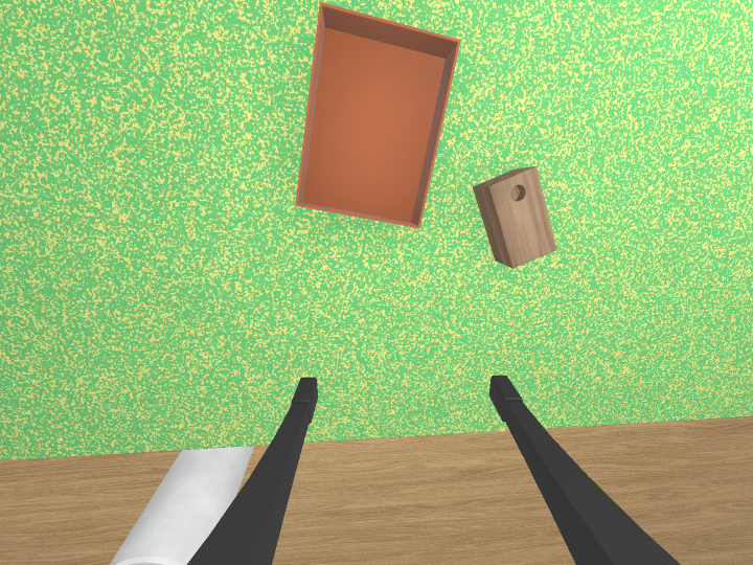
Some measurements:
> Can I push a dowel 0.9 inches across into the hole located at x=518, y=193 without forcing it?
no
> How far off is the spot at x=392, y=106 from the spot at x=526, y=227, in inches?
5.0
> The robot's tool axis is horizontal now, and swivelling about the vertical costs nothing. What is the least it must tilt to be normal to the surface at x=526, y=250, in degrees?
90
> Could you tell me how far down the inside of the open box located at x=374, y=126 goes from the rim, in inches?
1.0
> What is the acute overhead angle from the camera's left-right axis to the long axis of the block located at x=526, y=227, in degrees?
68
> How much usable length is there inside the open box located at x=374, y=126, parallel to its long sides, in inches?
4.4
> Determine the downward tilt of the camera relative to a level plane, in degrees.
74
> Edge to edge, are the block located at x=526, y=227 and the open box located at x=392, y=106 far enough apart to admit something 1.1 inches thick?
yes
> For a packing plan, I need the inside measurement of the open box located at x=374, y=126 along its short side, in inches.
3.2
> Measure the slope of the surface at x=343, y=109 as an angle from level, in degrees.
0
